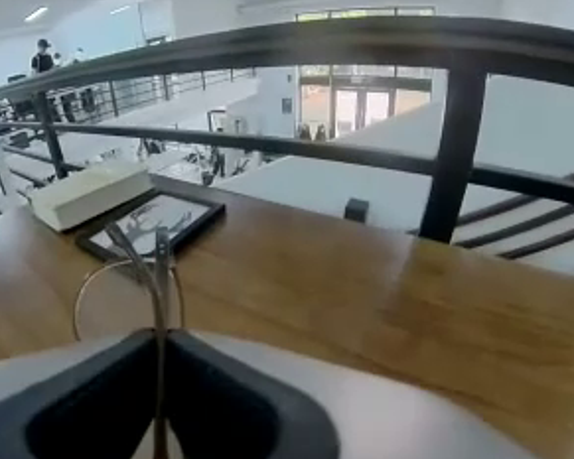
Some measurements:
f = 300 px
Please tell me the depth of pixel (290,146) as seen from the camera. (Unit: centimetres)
62.0cm
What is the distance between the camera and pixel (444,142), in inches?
19.8in
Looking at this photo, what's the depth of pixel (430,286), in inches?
14.1in
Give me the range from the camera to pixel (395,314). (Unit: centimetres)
32.5cm
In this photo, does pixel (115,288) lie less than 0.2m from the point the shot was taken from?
No
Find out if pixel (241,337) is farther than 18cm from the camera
Yes
